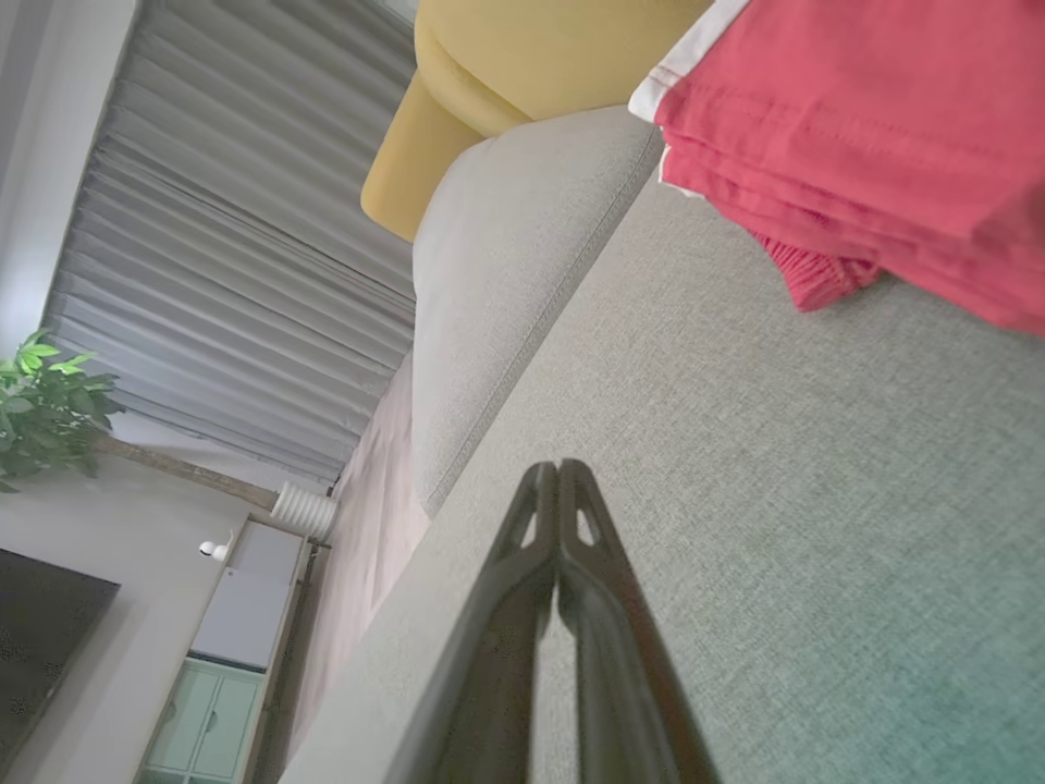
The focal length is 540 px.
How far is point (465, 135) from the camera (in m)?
2.478
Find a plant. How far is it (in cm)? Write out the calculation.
Position in the image: (35, 409)
Opposite edges: (2, 491), (65, 356)
Apparent size = sqrt((65 - 2)^2 + (491 - 356)^2) = 149 px
Real size: about 76.3 cm
Distance from the camera = focal length * real size / apparent size = 540 * 76.3 / 149 = 276.5 cm
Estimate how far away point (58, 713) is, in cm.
199.3
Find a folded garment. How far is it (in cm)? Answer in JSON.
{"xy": [954, 143], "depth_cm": 10.4}
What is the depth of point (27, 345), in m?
2.797
